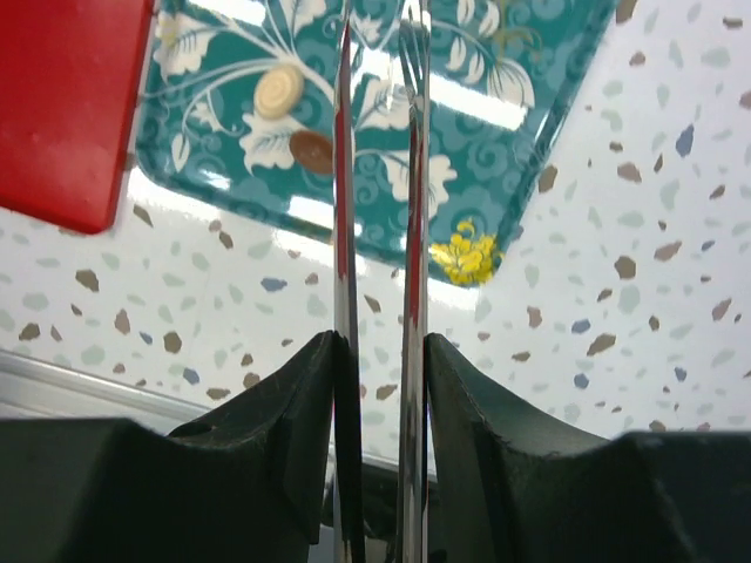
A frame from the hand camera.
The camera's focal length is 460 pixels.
Q: Horizontally in the image, is the teal flower tray at (509, 59) on the left or the right of the oval brown chocolate at (311, 149)?
[A] left
[B] right
A: B
Q: To put the oval brown chocolate at (311, 149) at the teal flower tray at (509, 59), which way in the frame must it move? Pick up or down.
[A] down
[B] up
A: B
Q: is the oval brown chocolate at (311, 149) too wide for a gripper opening of 1 centimeter?
[A] No
[B] Yes
A: B
